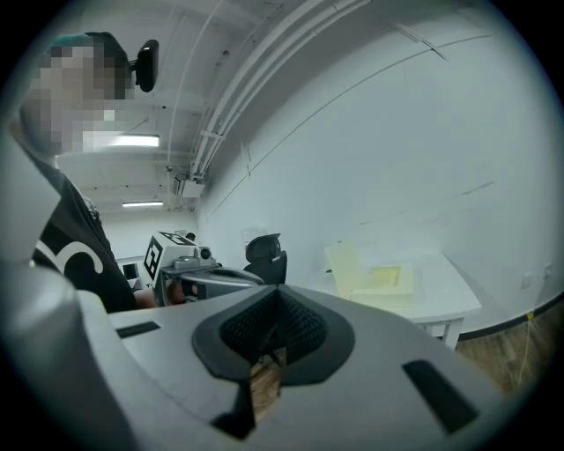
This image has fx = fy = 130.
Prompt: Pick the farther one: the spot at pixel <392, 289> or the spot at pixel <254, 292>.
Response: The spot at pixel <392, 289> is deeper.

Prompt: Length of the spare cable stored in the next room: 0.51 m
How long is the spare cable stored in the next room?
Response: The spare cable is 0.51 m long.

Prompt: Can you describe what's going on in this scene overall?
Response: A fisheye view looks past a grey gripper with dark, textured jaws into a plain room with exposed pipes on the ceiling. A person in dark clothing stands on the left near a device carrying a black-and-white marker. Further back are a dark chair and a white piece of furniture with a pale yellow item on it.

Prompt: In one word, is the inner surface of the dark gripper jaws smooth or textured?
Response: Textured

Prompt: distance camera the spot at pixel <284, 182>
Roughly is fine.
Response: About 1417 millimeters from the camera.

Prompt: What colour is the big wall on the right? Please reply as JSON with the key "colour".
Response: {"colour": "white"}

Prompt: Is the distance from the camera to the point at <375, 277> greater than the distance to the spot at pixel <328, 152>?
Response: No.

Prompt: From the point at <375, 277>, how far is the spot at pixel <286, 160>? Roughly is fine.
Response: Approximately 1312 millimeters.

